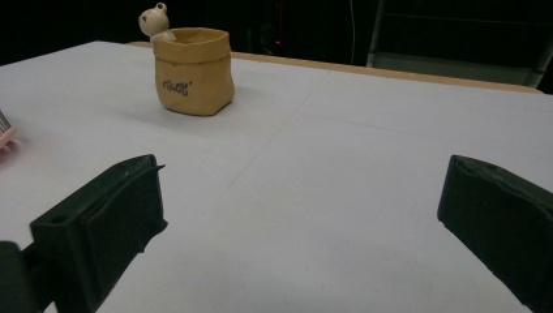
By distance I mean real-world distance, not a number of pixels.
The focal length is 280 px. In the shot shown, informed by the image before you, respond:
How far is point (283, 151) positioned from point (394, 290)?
13.8 cm

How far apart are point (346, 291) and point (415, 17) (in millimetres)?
1634

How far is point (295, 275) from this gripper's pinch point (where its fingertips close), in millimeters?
71

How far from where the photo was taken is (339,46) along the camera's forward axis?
164.4cm

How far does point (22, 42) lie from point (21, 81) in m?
0.93

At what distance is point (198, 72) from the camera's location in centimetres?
27.8

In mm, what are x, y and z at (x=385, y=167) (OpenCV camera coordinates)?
(89, 9, 229)

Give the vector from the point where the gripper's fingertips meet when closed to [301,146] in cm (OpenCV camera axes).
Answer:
(1.4, -1.5, 14.3)

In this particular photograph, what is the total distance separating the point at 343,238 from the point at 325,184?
0.163ft

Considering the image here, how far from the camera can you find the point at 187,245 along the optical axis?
170mm

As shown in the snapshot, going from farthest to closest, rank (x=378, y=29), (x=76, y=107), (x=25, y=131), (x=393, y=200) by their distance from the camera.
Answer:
(x=378, y=29) → (x=76, y=107) → (x=25, y=131) → (x=393, y=200)

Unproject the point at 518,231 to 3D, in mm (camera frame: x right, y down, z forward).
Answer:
(55, 17, 64)

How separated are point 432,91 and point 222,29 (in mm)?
1335

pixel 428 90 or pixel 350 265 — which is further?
pixel 428 90

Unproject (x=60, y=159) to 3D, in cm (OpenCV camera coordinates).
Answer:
(-18.7, 0.3, 24.3)

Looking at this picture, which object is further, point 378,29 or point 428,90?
point 378,29

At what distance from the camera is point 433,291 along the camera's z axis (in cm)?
14.4

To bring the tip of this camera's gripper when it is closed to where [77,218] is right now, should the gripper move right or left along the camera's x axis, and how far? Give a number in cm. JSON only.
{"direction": "left", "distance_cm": 4.8}

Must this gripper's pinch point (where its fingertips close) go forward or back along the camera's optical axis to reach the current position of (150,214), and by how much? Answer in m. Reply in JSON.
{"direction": "back", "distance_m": 0.031}

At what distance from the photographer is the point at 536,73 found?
1.29 meters

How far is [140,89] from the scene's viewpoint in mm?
372

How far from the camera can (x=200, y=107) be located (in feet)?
0.98

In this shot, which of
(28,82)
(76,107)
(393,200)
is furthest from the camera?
(28,82)

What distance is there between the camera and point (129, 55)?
19.82 inches

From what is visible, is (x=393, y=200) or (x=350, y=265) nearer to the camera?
(x=350, y=265)

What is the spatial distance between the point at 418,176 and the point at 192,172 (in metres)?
0.18

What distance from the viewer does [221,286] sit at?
0.15m
